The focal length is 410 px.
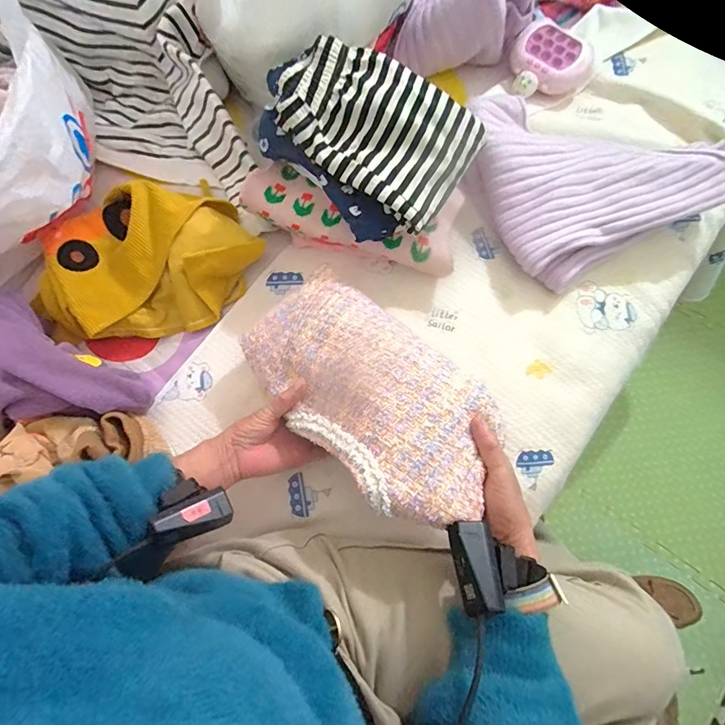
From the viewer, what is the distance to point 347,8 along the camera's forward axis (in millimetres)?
493

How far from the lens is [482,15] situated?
22.49 inches

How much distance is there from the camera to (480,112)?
1.808ft

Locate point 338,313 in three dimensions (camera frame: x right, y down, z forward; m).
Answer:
(-0.026, -0.054, 0.456)

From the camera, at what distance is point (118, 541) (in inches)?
13.11

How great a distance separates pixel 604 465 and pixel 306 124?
972mm

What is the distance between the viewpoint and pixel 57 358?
0.443 m

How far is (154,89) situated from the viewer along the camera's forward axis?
2.099ft

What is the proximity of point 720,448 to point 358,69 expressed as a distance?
1.105 meters

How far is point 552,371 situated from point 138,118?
0.715 m

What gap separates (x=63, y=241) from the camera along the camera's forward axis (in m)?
0.516

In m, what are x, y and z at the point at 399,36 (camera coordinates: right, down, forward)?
(0.054, -0.479, 0.613)

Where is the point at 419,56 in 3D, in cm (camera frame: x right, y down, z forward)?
(8.4, -44.9, 61.3)

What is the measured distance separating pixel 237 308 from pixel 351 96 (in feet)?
0.949

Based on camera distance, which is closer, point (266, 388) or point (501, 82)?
point (266, 388)

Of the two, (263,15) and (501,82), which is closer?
(263,15)

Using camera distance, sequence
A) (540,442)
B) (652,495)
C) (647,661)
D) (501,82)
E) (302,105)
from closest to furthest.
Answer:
(647,661)
(302,105)
(540,442)
(501,82)
(652,495)

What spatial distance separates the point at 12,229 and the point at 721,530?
135.7cm

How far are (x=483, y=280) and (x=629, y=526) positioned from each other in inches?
29.88

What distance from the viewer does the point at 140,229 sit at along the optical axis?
51.2 centimetres

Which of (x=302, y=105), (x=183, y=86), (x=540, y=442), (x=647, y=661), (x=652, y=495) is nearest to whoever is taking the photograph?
(x=647, y=661)

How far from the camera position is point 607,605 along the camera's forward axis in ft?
1.290

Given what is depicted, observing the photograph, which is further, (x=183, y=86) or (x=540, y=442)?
(x=183, y=86)
